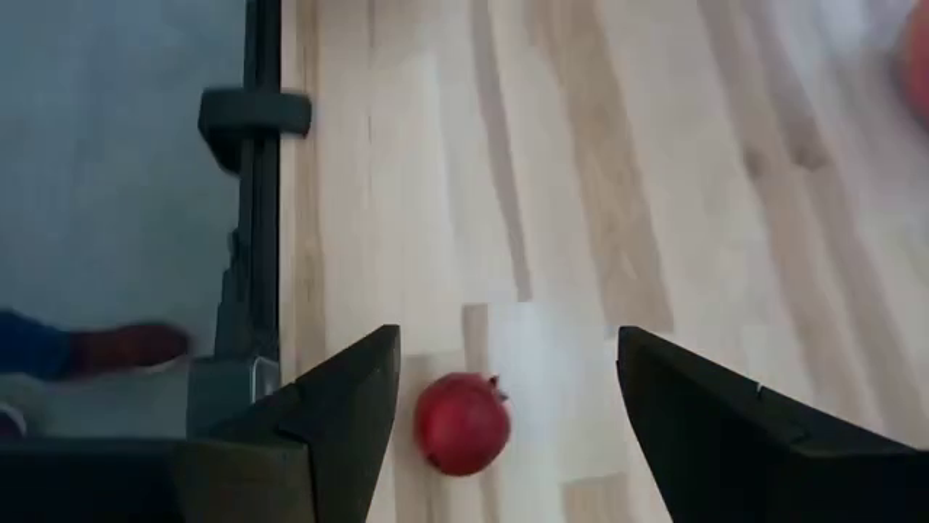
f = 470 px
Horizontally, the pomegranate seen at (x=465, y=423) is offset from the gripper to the left.
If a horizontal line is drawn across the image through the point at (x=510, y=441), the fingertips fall above it.
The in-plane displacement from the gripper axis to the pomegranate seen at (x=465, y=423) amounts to 0.010m left and 0.087m down.
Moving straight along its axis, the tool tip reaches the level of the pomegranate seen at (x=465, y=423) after 0.077m.
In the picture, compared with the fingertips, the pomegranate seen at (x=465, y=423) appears lower.
